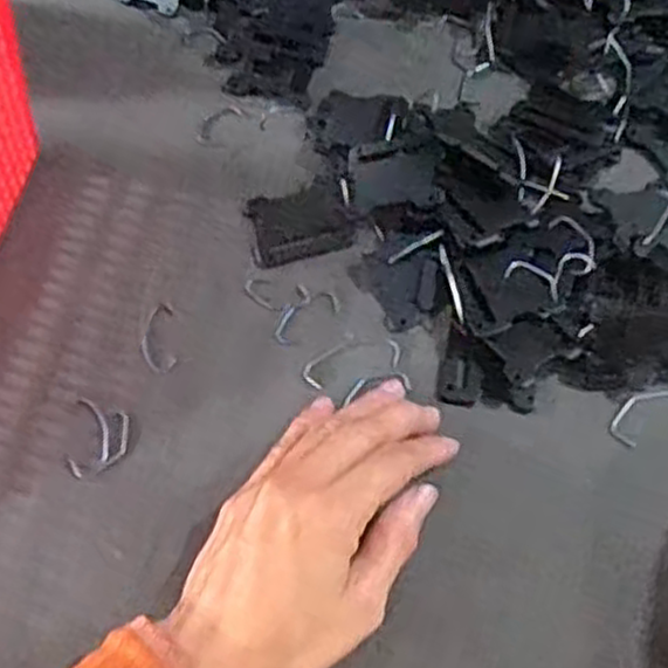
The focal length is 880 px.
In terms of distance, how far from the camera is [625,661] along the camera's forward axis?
339mm

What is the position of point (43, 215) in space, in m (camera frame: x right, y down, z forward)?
(-0.151, -0.061, 0.461)

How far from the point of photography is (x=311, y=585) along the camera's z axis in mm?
314

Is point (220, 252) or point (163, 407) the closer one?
point (163, 407)

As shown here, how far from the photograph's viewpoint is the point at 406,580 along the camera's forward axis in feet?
1.184

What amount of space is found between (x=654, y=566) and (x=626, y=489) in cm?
3.5

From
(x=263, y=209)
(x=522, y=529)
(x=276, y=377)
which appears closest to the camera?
(x=522, y=529)

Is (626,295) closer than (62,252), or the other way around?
(626,295)

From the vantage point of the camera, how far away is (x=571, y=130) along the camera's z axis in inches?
18.56

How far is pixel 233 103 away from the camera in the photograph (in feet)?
1.652

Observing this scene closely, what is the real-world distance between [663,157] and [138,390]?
0.294 metres

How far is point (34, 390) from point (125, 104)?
18.3 centimetres

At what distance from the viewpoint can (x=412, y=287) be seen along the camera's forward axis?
0.428m

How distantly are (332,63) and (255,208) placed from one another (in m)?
0.105

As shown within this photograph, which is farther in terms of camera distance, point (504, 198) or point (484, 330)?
point (504, 198)

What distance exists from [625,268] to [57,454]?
275mm

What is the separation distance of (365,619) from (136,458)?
0.432ft

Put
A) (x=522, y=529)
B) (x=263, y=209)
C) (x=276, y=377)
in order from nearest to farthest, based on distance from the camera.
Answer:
(x=522, y=529)
(x=276, y=377)
(x=263, y=209)

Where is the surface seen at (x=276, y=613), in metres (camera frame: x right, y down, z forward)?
(-0.021, 0.100, 0.310)

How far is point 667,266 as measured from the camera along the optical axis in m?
0.414

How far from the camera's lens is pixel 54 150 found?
484 millimetres

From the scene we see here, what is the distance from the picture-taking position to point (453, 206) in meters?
0.432

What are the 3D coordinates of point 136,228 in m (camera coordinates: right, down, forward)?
(-0.102, -0.054, 0.459)
